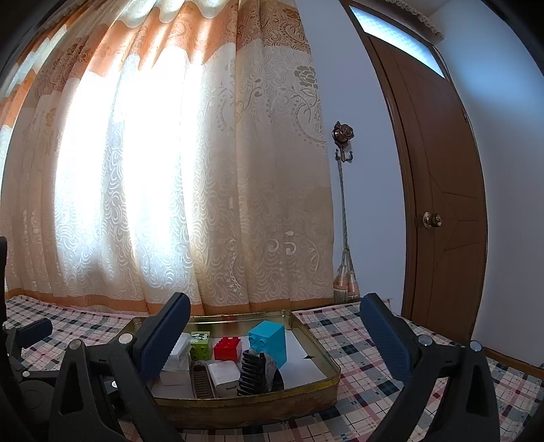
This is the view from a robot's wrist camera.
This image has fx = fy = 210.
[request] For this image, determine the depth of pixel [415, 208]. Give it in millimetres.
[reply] ~619 mm.
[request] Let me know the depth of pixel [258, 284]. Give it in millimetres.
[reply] ~451 mm.
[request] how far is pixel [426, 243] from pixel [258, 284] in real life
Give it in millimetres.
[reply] ~641 mm.
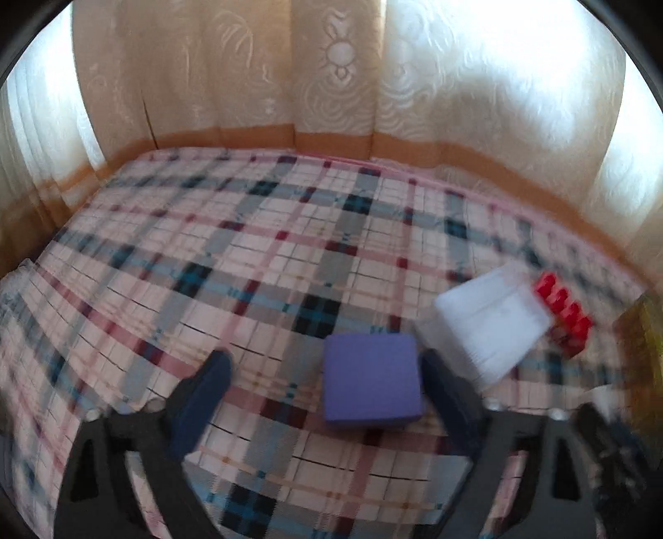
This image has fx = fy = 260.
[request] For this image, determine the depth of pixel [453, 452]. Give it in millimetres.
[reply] ~89 mm.
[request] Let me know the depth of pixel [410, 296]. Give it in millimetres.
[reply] ~143 mm.
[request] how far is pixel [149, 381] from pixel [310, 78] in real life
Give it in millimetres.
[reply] ~270 mm.
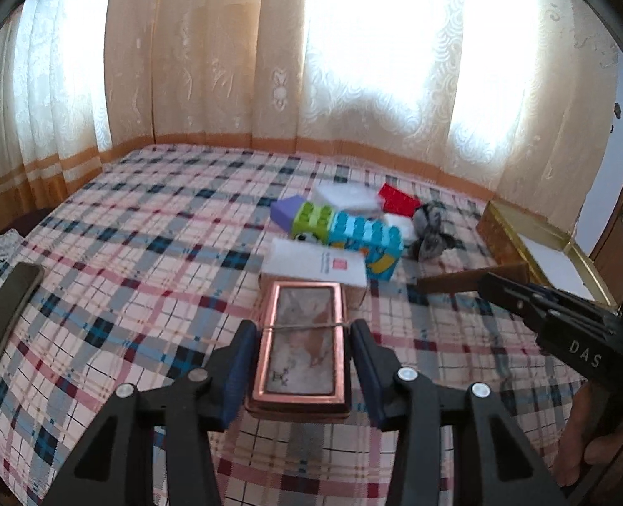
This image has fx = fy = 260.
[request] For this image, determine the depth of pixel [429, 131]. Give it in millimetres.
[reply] ~376 mm.
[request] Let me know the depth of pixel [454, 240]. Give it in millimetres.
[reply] ~230 mm.
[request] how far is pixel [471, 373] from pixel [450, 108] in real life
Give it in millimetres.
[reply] ~402 mm.
